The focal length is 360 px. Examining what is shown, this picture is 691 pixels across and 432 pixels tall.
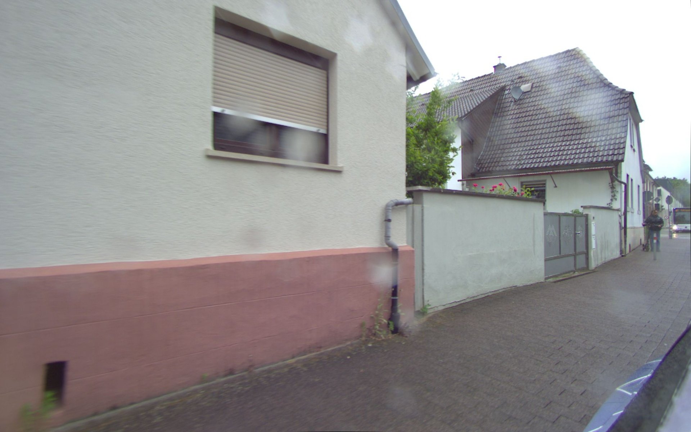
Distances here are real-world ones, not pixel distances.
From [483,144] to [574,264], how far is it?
29.4 feet

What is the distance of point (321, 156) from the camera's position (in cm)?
428

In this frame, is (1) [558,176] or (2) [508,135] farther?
(2) [508,135]

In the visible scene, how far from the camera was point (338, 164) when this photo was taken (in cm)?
418

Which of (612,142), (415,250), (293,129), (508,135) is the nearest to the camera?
(293,129)

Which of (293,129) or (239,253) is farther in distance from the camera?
(293,129)

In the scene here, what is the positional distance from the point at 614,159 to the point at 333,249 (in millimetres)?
13102

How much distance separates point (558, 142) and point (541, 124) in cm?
153

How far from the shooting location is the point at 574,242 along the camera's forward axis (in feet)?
31.7

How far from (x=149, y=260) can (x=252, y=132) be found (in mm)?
4600

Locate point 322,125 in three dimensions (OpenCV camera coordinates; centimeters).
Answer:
(-22, -100, 428)

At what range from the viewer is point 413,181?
254 inches

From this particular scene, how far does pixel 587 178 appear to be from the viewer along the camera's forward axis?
13.6 metres

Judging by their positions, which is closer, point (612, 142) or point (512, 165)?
point (612, 142)

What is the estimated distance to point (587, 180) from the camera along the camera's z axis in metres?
13.6

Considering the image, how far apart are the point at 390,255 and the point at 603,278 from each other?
689cm

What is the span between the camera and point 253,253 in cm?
346

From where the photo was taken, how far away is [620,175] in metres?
12.8

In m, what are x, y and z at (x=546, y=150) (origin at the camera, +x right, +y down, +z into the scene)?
(8.55, -2.46, 14.83)

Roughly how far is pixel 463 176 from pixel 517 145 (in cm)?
286

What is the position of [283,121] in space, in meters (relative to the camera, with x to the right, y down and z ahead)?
(-0.63, -0.95, 3.92)

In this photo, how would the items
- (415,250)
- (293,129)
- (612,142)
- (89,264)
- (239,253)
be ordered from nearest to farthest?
1. (89,264)
2. (239,253)
3. (293,129)
4. (415,250)
5. (612,142)

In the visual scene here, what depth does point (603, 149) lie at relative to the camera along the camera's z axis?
13265mm
